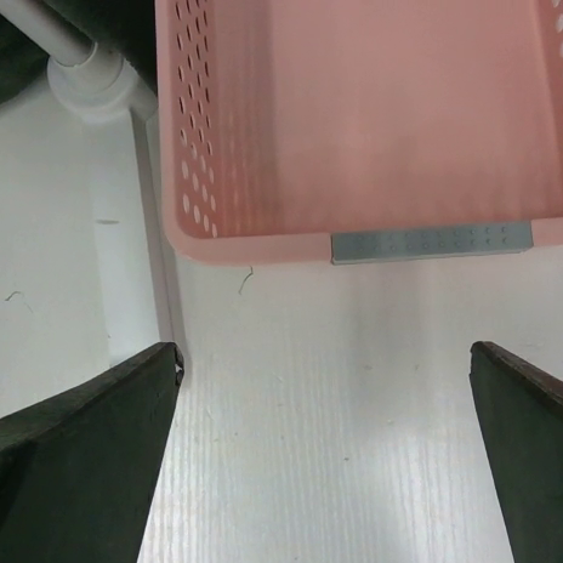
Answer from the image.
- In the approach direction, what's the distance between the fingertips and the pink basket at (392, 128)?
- ~0.18 meters
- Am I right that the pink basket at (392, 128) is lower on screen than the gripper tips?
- No
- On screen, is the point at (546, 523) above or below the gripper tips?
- Below
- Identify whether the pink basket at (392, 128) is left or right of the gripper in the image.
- Right
